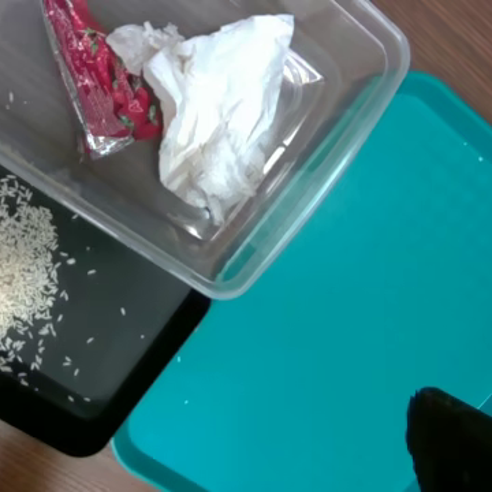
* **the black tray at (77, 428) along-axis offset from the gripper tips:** 20.5 cm
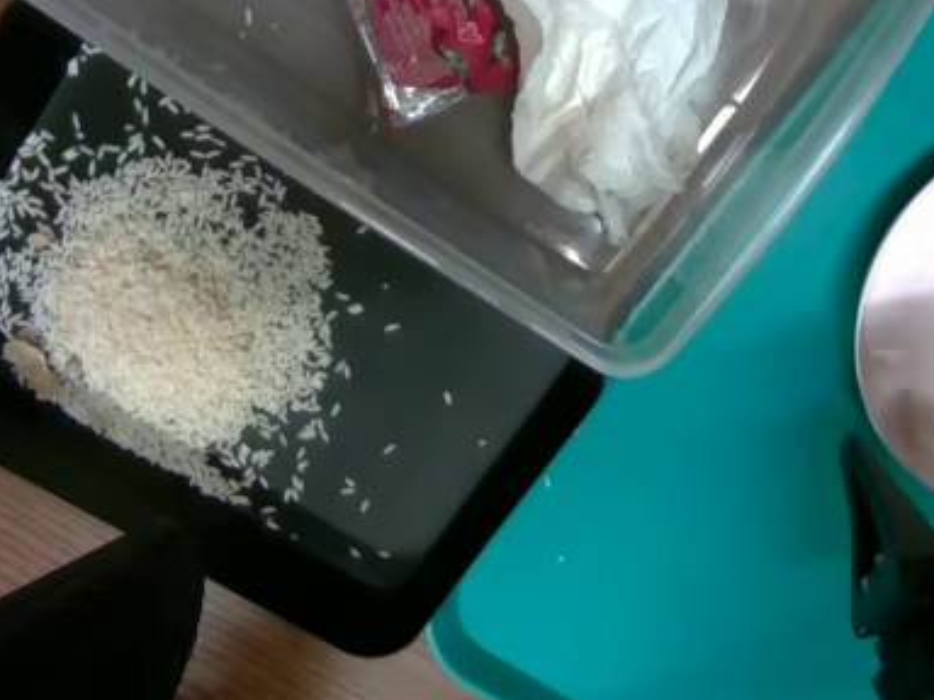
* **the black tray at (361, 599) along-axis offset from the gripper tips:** 21.0 cm
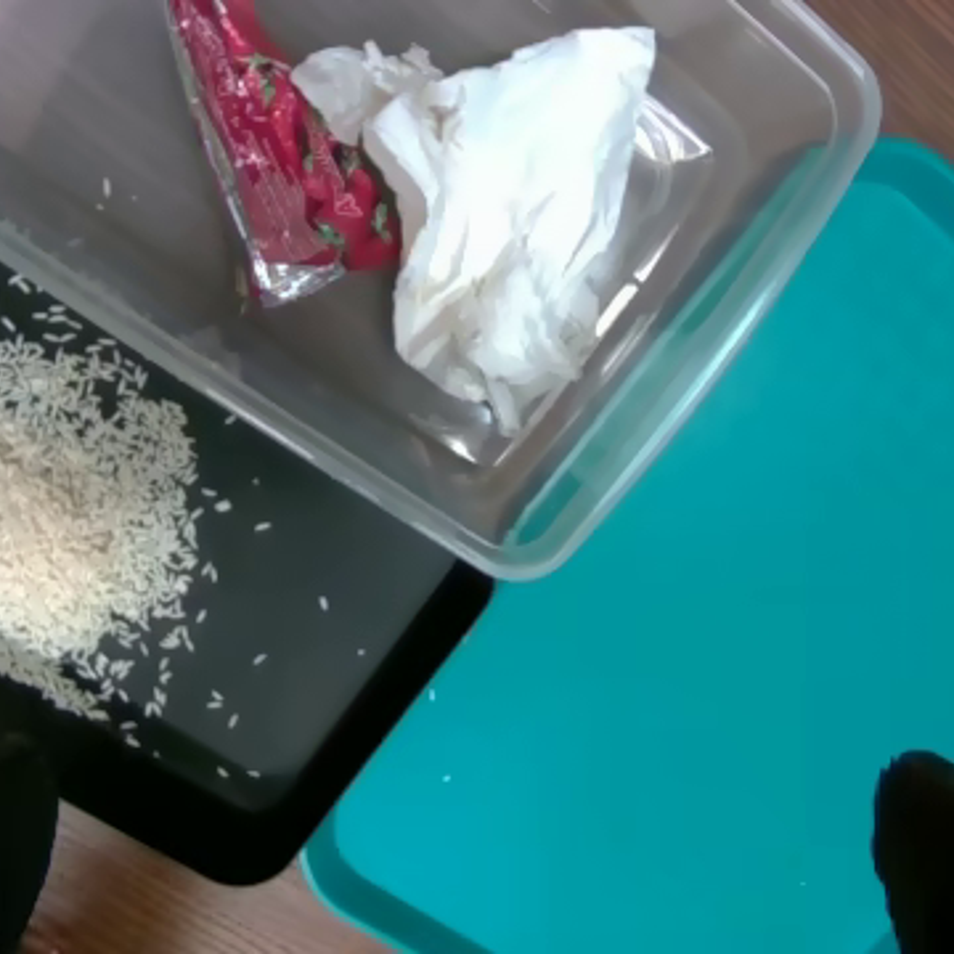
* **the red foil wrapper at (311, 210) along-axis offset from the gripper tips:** 25.2 cm
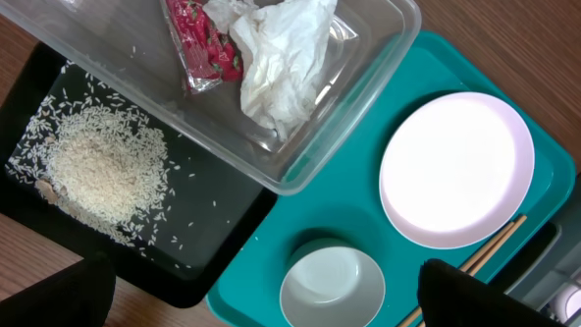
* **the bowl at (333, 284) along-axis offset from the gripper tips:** 22.4 cm
